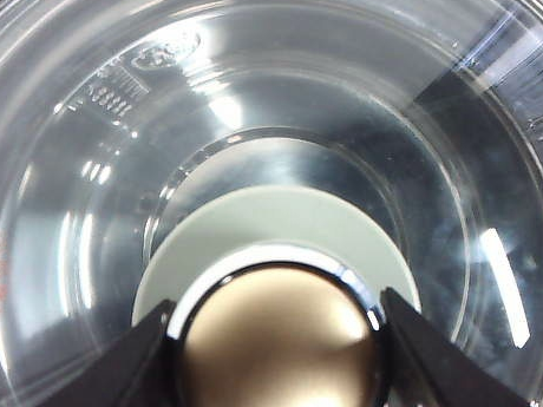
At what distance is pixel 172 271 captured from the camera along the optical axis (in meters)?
0.11

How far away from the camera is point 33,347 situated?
0.570ft

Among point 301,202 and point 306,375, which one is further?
point 301,202

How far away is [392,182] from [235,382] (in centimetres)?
17.8

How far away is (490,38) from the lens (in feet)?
0.52

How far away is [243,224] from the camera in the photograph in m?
0.11

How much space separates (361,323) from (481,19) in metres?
0.11

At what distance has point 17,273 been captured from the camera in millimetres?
173

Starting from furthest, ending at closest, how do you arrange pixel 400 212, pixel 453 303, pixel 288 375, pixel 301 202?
1. pixel 400 212
2. pixel 453 303
3. pixel 301 202
4. pixel 288 375

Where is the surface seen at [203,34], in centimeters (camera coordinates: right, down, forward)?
(-2.3, -5.6, 17.7)

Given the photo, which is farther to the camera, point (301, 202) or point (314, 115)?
point (314, 115)

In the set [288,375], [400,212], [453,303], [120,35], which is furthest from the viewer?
[400,212]

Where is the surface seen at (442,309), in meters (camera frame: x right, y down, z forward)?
(0.073, 0.045, 0.229)

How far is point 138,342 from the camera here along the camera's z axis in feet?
0.28

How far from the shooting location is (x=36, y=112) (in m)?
0.17

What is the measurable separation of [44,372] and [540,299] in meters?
0.17

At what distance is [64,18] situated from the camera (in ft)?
0.51

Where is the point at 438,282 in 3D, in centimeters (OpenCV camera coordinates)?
(7.2, 3.4, 23.3)

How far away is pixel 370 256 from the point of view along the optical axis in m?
0.11

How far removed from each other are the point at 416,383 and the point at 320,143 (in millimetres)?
181

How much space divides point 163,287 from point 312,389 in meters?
0.04

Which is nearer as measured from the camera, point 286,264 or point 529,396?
point 286,264

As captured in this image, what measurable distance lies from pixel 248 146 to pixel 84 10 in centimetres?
10.7
